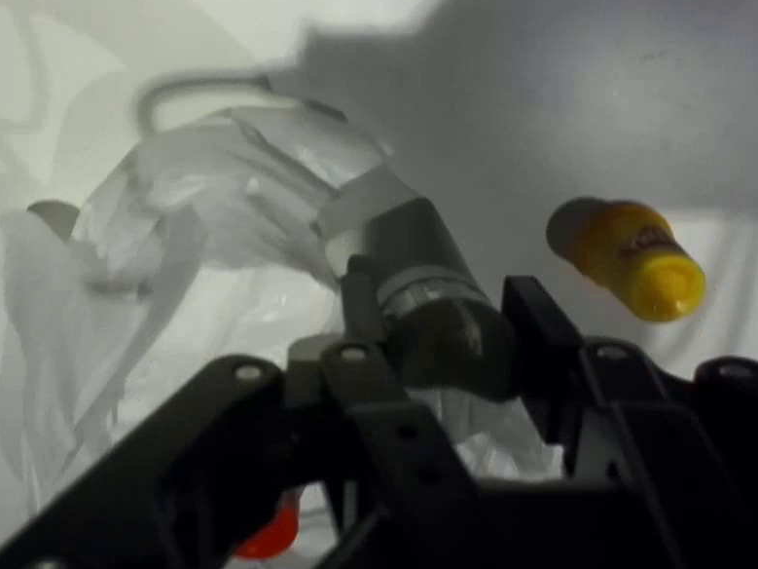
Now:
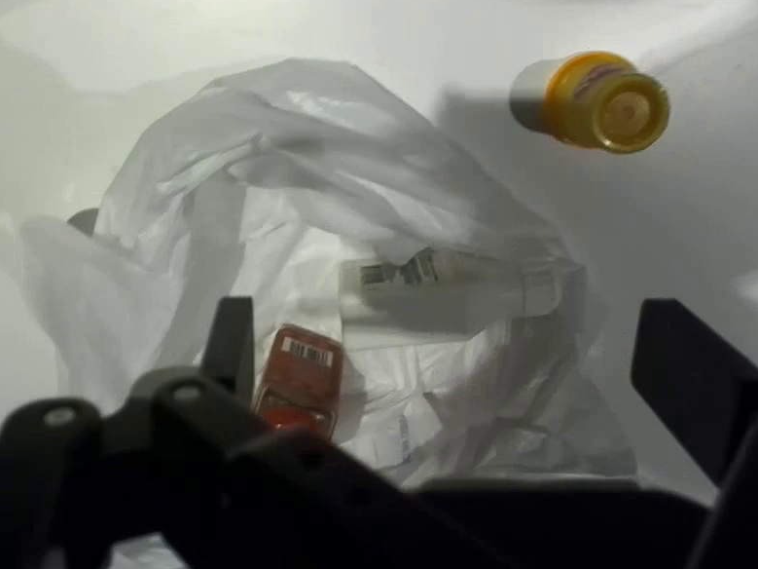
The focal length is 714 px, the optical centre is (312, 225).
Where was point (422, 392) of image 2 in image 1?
hidden
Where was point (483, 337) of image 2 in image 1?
hidden
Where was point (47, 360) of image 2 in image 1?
out of view
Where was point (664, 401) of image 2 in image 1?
on the gripper
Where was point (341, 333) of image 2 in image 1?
hidden
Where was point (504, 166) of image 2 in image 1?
hidden
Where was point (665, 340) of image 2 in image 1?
on the gripper
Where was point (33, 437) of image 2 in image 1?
on the gripper
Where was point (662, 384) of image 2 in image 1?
on the gripper
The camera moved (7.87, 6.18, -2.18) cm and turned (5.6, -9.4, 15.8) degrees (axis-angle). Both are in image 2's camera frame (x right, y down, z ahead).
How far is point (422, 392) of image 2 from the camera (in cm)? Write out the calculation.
In image 1: hidden, so can't triangulate
Estimated depth ≈ 42.2 cm
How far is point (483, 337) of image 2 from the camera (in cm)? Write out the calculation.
In image 1: hidden, so can't triangulate
Estimated depth ≈ 40.5 cm
